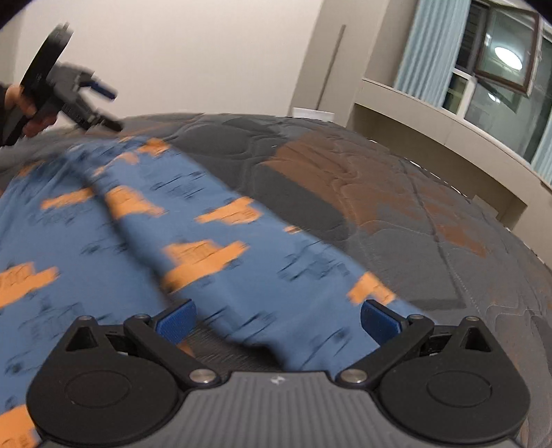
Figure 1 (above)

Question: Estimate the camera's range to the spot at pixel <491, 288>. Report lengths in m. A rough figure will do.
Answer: around 0.3 m

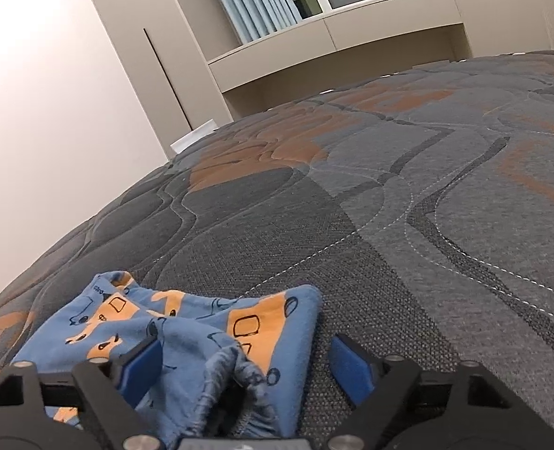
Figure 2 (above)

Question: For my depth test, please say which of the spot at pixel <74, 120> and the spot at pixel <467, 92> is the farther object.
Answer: the spot at pixel <74, 120>

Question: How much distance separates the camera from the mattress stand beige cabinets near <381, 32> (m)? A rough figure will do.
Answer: around 1.5 m

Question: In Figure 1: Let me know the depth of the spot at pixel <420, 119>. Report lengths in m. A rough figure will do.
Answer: around 1.4 m

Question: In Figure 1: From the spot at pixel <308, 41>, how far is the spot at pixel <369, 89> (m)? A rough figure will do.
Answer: around 0.7 m

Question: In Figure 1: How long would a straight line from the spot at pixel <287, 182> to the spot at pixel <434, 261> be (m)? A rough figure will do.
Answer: around 0.3 m

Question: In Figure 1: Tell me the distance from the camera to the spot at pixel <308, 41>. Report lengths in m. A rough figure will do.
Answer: around 1.7 m

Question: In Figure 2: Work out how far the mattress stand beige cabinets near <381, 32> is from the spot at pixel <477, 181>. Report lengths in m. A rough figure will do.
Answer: around 1.6 m

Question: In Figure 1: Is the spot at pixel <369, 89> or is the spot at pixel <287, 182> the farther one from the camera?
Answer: the spot at pixel <369, 89>

